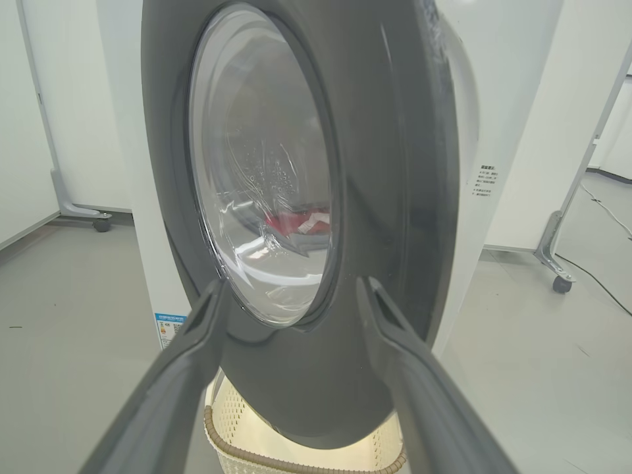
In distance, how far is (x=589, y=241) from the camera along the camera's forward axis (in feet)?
5.082

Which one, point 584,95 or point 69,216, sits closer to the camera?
point 584,95

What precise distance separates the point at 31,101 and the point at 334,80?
1.258m

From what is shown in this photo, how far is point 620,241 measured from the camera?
5.204 ft

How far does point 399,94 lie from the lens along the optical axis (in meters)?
0.124

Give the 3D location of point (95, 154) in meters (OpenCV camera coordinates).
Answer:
(-0.755, -0.286, 1.053)

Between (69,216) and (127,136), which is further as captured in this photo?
(69,216)

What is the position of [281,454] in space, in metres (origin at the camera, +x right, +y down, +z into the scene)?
(-0.056, 0.366, 0.516)

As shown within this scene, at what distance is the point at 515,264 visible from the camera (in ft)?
4.172

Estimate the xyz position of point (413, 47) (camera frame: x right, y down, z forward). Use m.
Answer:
(0.034, -0.067, 0.118)

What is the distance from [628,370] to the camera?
31.52 inches

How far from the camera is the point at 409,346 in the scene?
0.081 meters

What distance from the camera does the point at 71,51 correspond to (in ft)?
2.963

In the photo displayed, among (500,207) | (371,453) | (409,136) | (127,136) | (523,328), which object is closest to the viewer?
(409,136)

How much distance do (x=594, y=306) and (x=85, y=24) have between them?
1.771 m

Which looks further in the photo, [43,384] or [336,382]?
[43,384]

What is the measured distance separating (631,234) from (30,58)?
8.608 ft

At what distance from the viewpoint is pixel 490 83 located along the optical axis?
439mm

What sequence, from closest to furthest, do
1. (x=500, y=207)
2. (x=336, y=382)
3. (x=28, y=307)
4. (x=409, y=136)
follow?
1. (x=409, y=136)
2. (x=336, y=382)
3. (x=28, y=307)
4. (x=500, y=207)

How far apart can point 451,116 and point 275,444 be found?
582 mm

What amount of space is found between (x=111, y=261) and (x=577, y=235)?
199.9cm

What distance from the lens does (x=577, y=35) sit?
35.53 inches

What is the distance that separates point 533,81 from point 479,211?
182 millimetres
